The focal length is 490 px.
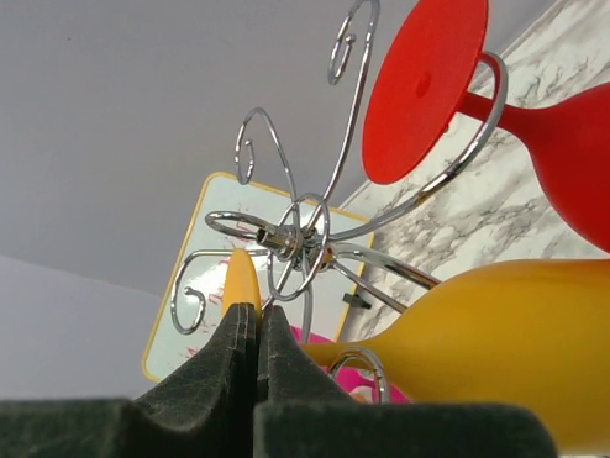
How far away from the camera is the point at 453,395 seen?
0.550 feet

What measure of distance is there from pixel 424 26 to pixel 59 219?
33.49 inches

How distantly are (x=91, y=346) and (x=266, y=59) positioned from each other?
67.5 cm

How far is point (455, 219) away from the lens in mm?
626

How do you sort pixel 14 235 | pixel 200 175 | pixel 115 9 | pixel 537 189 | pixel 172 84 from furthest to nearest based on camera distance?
pixel 14 235, pixel 200 175, pixel 172 84, pixel 115 9, pixel 537 189

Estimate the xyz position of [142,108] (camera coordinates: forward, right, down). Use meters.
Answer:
(0.694, -0.234, -0.174)

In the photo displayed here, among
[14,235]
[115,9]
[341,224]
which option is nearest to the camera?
[115,9]

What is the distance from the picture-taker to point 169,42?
0.62 meters

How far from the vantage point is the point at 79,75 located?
643 mm

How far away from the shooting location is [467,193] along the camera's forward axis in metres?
0.62

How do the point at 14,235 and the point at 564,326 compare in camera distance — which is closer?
the point at 564,326

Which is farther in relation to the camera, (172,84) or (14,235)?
(14,235)

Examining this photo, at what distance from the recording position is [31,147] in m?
0.73

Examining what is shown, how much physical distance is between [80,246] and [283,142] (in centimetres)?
47.9

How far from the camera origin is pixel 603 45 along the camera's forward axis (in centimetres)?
53.2

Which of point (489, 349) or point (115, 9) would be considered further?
point (115, 9)

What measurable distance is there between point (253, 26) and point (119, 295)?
693 mm

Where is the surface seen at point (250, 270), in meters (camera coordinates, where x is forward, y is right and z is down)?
(0.160, -0.018, 0.014)

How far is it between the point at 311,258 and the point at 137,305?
906mm

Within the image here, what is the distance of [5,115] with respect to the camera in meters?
0.68

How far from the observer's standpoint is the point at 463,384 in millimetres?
167

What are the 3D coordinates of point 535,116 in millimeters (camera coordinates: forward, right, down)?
(215, 99, -48)

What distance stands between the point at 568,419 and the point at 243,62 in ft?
1.94
